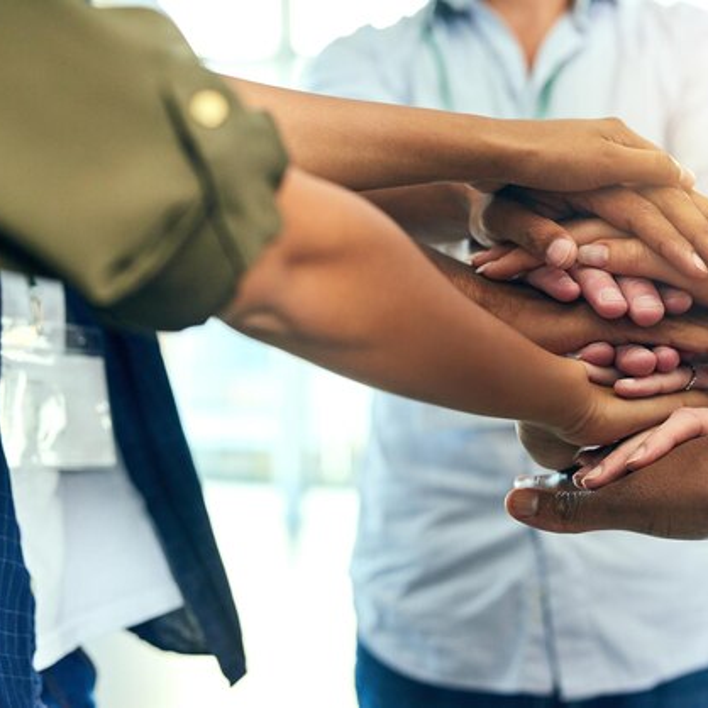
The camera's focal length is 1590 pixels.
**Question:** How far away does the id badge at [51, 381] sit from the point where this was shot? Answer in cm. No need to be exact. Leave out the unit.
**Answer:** 116

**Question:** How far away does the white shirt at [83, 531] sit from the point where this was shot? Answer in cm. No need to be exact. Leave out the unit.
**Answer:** 116

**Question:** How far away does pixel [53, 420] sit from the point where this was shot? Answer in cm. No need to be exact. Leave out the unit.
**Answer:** 114

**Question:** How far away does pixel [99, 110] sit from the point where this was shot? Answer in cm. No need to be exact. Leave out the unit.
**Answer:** 78

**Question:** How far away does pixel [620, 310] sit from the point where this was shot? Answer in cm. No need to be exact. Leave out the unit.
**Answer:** 114

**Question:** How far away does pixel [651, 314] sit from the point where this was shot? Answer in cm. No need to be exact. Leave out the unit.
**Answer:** 115

